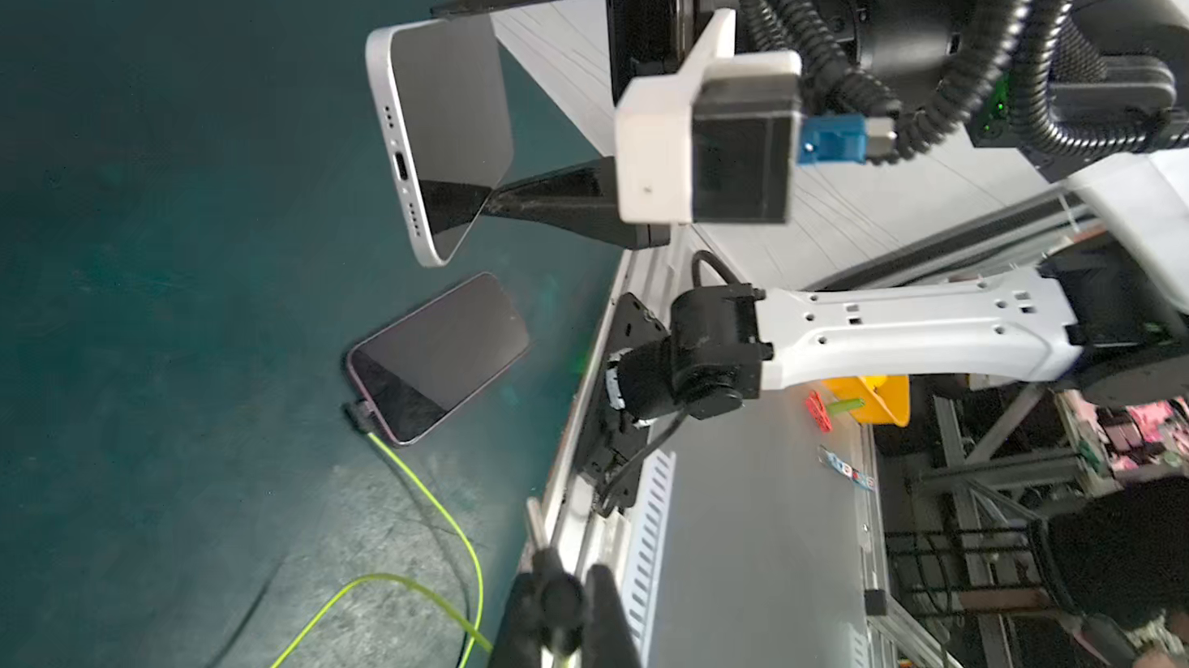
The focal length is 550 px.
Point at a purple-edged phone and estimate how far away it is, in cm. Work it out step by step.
Position in the image: (418, 370)
Edges: (413, 312), (468, 399)
Apparent size = √((468 - 413)² + (399 - 312)²) = 103 px
Actual size ≈ 7.1 cm
Depth = focal length · actual size / apparent size = 550 · 7.1 / 103 = 37.9 cm
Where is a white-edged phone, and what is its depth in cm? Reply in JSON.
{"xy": [434, 62], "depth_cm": 19.1}
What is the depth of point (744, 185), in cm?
14.6
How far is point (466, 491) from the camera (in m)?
0.38
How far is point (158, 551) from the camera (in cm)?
25.9
